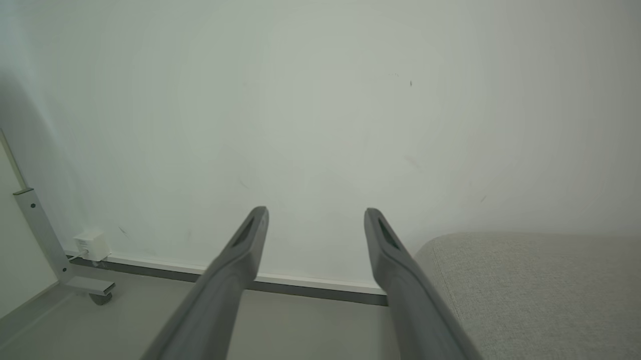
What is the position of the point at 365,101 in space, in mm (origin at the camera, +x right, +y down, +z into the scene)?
(101, -206, 501)

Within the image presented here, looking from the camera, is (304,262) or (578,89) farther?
(304,262)

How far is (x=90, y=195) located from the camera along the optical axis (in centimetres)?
76.5

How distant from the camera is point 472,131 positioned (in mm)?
482

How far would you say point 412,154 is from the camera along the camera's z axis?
1.724 ft

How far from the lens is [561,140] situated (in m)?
0.452

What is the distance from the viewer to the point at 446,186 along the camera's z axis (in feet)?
1.767

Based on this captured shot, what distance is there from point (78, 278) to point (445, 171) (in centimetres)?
109.7

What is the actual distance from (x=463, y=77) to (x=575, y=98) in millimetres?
209

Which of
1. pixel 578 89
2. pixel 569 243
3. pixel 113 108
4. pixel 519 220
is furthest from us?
pixel 113 108

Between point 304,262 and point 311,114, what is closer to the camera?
point 311,114

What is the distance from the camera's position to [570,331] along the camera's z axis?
228 mm

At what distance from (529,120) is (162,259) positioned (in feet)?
3.494

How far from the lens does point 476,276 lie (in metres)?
0.330

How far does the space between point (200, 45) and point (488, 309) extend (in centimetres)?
70.0

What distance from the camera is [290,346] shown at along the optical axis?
60.6cm

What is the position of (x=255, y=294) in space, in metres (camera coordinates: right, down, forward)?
(-0.193, 0.298, 0.768)

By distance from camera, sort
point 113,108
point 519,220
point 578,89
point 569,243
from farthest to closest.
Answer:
point 113,108, point 519,220, point 578,89, point 569,243

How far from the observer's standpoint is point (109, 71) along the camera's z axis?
587mm

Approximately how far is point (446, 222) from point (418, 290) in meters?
0.579

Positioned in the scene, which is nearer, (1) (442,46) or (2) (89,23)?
(1) (442,46)

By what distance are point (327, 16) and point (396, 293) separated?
538 mm

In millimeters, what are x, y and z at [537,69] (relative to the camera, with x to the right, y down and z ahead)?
(402, -239, 416)
